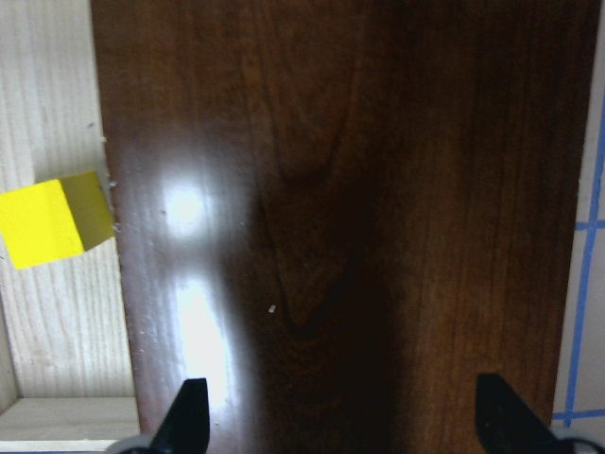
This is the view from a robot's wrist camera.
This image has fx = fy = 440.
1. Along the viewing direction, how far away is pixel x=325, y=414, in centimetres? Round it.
It's about 27 centimetres away.
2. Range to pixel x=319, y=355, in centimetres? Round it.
Around 26 centimetres.
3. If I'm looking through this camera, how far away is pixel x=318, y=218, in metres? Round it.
About 0.24 metres.
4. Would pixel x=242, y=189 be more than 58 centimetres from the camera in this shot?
Nope.
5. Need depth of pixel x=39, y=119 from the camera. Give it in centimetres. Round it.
It's about 31 centimetres away.
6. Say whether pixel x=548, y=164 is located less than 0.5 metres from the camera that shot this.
Yep.
